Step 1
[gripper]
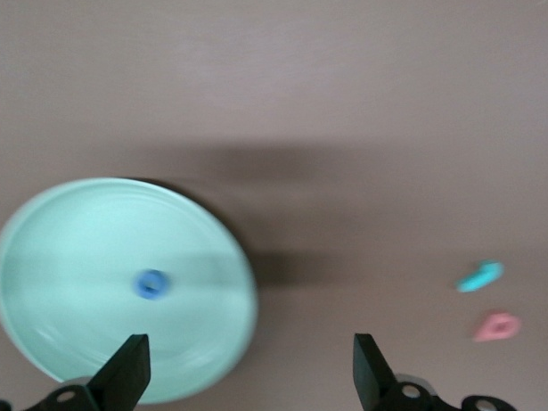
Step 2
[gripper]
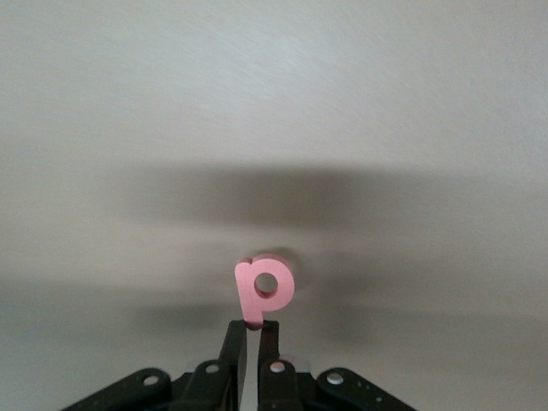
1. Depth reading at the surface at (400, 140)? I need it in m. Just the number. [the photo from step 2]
0.166
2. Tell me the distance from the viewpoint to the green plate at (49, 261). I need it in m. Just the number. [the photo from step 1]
0.278
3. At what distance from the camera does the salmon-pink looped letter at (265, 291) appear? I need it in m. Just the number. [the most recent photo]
0.175
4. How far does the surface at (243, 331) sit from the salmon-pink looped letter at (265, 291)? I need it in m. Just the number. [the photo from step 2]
0.029
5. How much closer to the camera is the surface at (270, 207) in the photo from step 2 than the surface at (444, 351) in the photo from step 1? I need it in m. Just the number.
0.147
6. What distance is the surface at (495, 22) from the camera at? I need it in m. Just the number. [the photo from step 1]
0.246
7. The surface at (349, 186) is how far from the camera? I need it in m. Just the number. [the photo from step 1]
0.277
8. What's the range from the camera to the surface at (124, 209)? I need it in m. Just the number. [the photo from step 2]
0.177
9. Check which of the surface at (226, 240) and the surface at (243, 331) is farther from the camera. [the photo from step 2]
surface at (226, 240)
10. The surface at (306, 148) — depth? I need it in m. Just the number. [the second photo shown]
0.168
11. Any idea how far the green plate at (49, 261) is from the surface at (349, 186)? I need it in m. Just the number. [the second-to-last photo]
0.251
